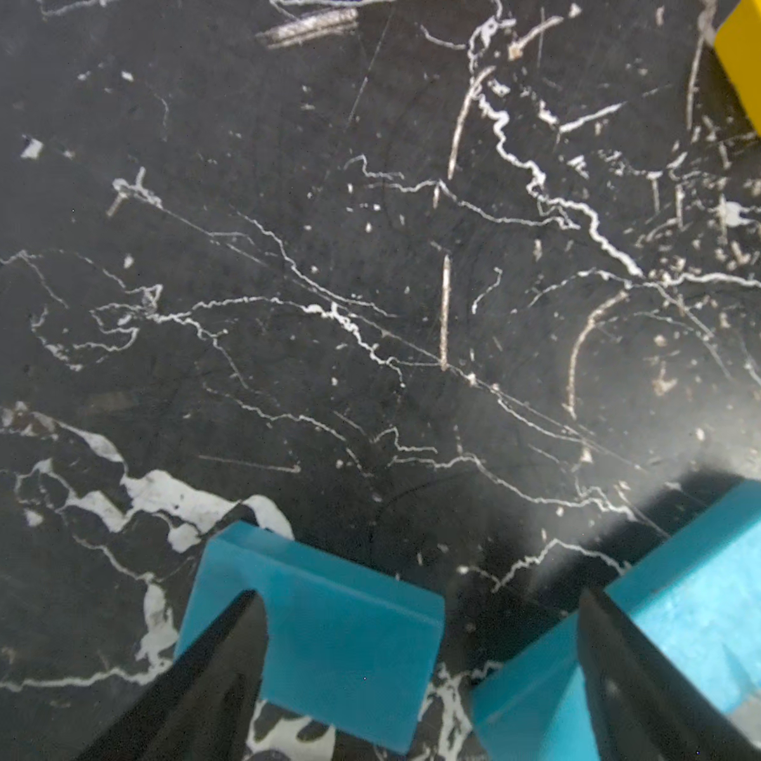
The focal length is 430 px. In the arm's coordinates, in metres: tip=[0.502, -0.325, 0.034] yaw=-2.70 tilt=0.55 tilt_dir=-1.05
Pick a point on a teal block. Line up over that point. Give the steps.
Teal block: pixel (354, 624)
Going straight down, the gripper lands at: (426, 598)
Offset right in the picture ≈ -0.016 m
Offset up in the picture ≈ -0.004 m
Picture right, in the arm's axes = (cos(yaw), sin(yaw)) = (cos(-2.70), sin(-2.70)) = (-0.904, -0.427)
Picture up, in the arm's axes = (-sin(yaw), cos(yaw)) = (0.427, -0.904)
Move = offset right * picture right + offset up * picture up = -0.016 * (-0.904, -0.427) + (-0.004) * (0.427, -0.904) = (0.013, 0.010) m
New position = tip + move = (0.502, -0.325) + (0.013, 0.010) = (0.515, -0.315) m
Length of the move = sqrt(0.013^2 + 0.010^2) = 0.016 m
Lined up before the move (within 0.02 m)? 0.016 < 0.02, so yes
